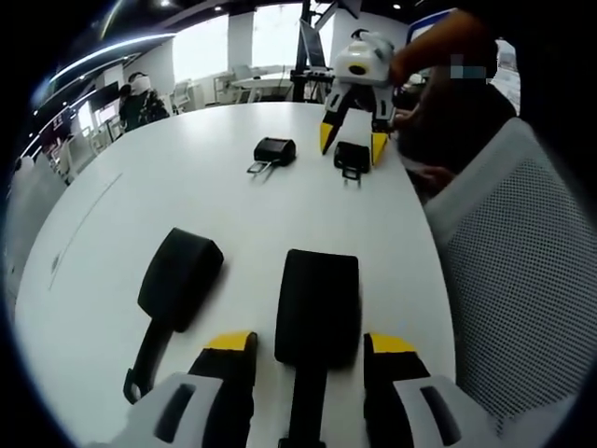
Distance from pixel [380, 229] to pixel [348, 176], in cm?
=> approximately 8.9 cm
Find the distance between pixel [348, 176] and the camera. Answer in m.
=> approximately 0.242 m
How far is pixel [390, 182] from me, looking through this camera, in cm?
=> approximately 24.7 cm
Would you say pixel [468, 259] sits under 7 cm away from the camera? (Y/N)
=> N
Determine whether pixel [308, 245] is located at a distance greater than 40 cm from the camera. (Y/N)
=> N
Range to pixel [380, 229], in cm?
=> approximately 19.0 cm
